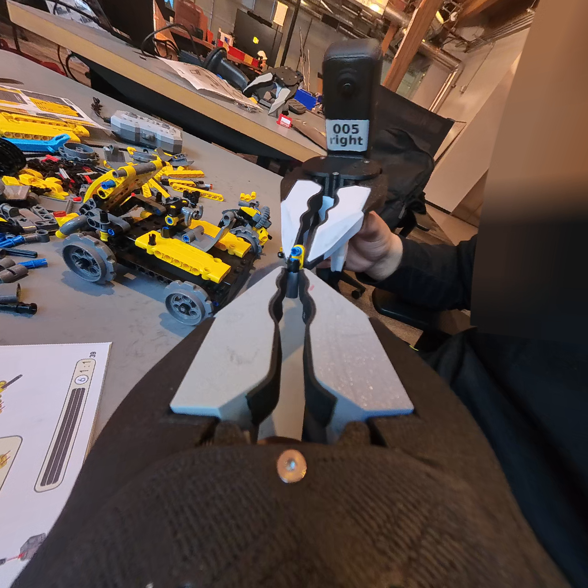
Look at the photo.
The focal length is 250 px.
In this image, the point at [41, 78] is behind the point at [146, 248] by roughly 288 mm.
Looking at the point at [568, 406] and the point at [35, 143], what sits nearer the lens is the point at [568, 406].
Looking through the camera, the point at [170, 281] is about 201 mm away.
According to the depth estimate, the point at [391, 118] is 1166 mm from the camera.
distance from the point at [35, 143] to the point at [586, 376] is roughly 575 mm
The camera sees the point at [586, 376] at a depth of 172 mm.
